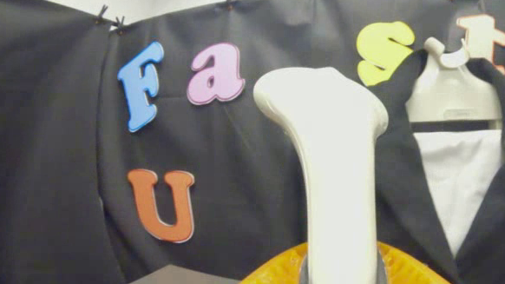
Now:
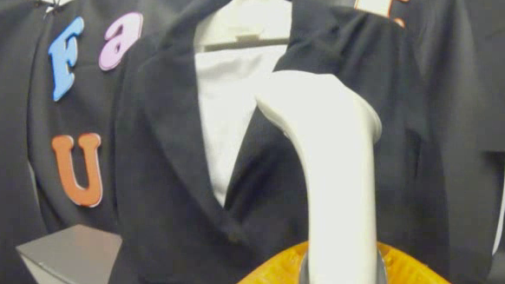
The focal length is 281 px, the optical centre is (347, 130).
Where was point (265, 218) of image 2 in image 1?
[495, 275]
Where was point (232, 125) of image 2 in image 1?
[477, 204]
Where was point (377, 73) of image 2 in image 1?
out of view
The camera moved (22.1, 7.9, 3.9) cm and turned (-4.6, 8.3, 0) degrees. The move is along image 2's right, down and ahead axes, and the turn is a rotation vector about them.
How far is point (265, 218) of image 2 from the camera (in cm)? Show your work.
Same point in image 1: (495, 275)
Lens distortion: too large to triangulate
Depth by eye ≈ 26.1 cm
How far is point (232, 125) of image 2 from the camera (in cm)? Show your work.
Same point in image 1: (477, 204)
Lens distortion: too large to triangulate
Depth by eye ≈ 27.0 cm
